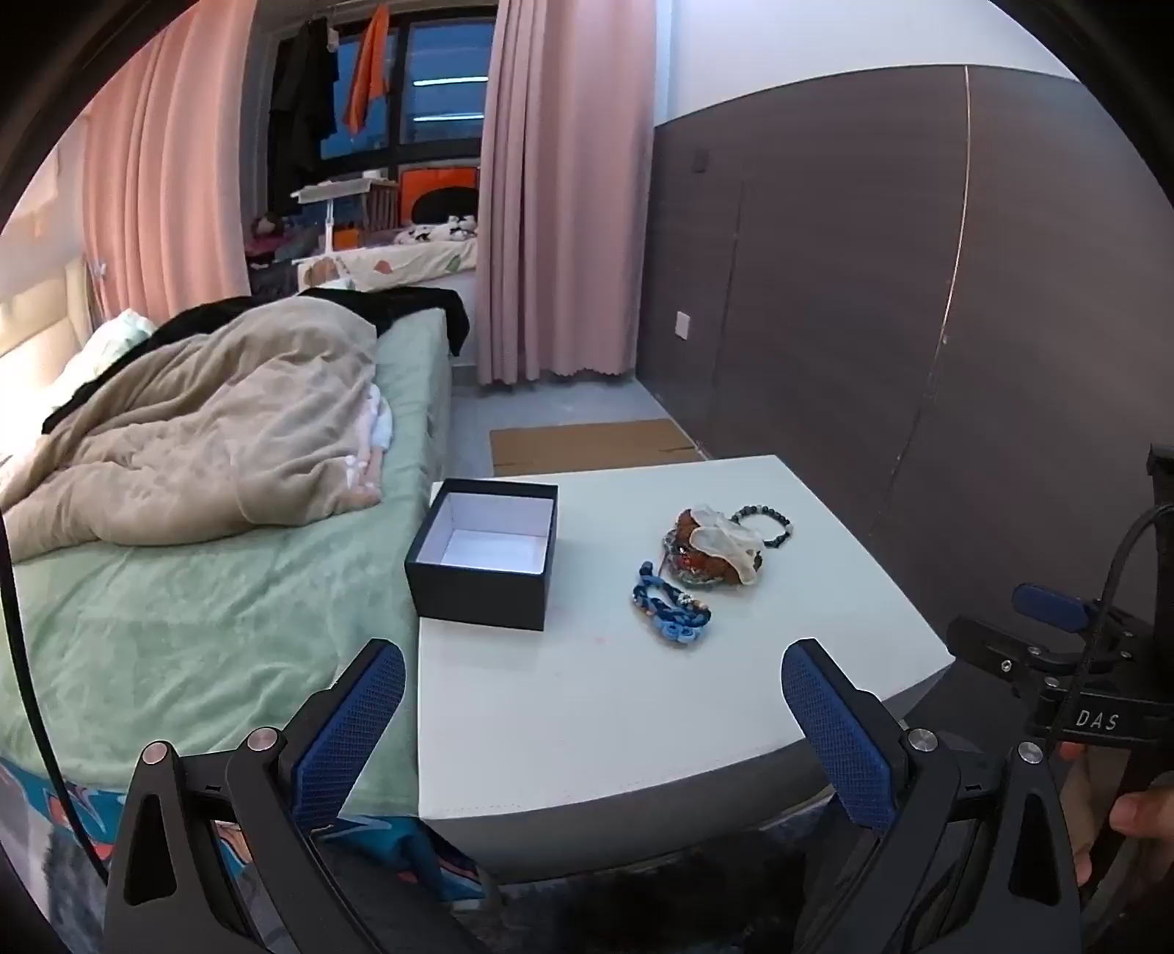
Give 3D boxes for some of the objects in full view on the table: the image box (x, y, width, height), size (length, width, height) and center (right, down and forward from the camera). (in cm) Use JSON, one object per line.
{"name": "black open box", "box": [405, 479, 153, 151], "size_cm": [12.7, 11.0, 6.2], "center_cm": [-8.2, 5.9, 36.6]}

